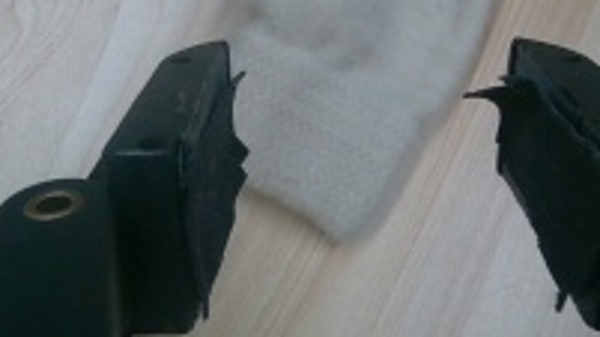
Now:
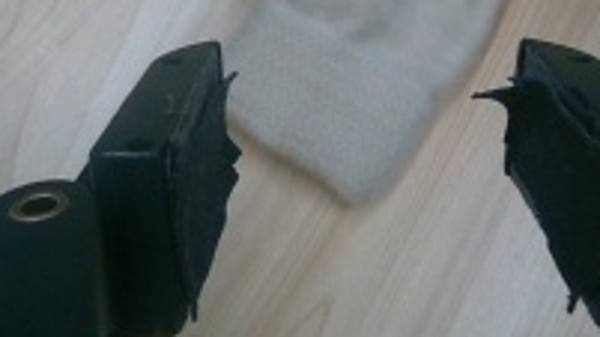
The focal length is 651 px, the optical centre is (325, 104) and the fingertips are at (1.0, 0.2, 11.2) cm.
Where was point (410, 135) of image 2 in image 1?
[399, 167]
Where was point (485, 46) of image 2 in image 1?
[472, 68]
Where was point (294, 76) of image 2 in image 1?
[275, 110]
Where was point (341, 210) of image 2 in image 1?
[329, 249]
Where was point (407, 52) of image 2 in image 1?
[392, 78]
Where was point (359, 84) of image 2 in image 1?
[344, 116]
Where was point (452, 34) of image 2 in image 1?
[438, 57]
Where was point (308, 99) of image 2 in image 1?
[292, 135]
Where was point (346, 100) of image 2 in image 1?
[331, 134]
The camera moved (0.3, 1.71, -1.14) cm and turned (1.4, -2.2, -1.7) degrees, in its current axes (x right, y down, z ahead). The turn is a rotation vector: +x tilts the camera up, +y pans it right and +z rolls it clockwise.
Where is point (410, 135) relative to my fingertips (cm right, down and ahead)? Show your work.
In image 1: (399, 167)
Lens distortion: small
With the camera's turn undone = (399, 167) rotated by (-1.4, 2.2, 1.7) degrees = (423, 186)
Disparity in y = 186 - 135 = 51 px
Pixels from centre = 186 - 104 = 82 px
Depth = (focal length * move down - pixels from centre * move ahead) / disparity = (651 * 1.71 - 82 * (-1.14)) / 51 = (1113.21 - (-93.48)) / 51 = 1206.69 / 51 = 23.7 cm
Right of the camera = (x - centre x) * depth / focal length = (410 - 325) * 23.7 / 651 = 3.1 cm
Down from the camera = (y - centre y) * depth / focal length = (135 - 104) * 23.7 / 651 = 1.1 cm
Offset = (right, down, depth) - fingertips = (3.1, 1.1, 23.7) - (1.0, 0.2, 11.2) = (2.1, 0.9, 12.5) cm
Between the fingers? no
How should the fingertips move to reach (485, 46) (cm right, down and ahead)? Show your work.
In image 1: (472, 68)
Lens distortion: small
With the camera's turn undone = (472, 68) rotated by (-1.4, 2.2, 1.7) degrees = (499, 88)
Disparity in y = 88 - 46 = 42 px
Pixels from centre = 88 - 104 = -16 px
Depth = (focal length * move down - pixels from centre * move ahead) / disparity = (651 * 1.71 - (-16) * (-1.14)) / 42 = (1113.21 - 18.24) / 42 = 1094.97 / 42 = 26.1 cm
Right of the camera = (x - centre x) * depth / focal length = (485 - 325) * 26.1 / 651 = 6.4 cm
Down from the camera = (y - centre y) * depth / focal length = (46 - 104) * 26.1 / 651 = -2.3 cm
Offset = (right, down, depth) - fingertips = (6.4, -2.3, 26.1) - (1.0, 0.2, 11.2) = (5.4, -2.5, 14.9) cm
Between the fingers? no
